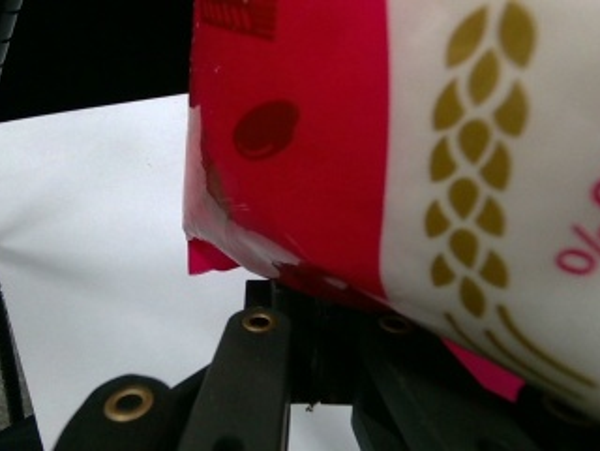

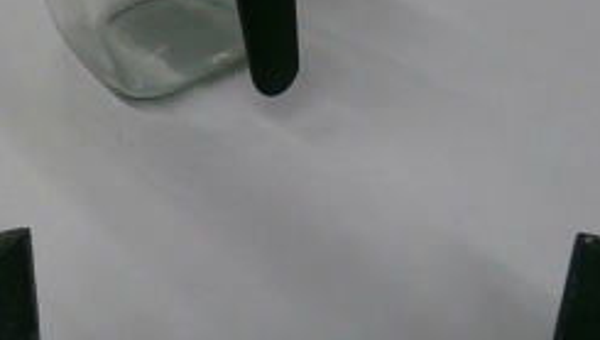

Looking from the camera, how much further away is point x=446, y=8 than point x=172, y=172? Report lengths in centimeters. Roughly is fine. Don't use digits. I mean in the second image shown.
six centimetres
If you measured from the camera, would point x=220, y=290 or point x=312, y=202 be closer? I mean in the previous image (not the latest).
point x=312, y=202
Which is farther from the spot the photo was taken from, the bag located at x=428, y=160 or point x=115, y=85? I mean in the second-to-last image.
point x=115, y=85
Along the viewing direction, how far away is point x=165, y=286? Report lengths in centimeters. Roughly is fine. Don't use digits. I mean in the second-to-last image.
twenty-two centimetres
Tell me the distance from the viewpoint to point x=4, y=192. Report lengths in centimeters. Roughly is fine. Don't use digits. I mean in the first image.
twenty-six centimetres
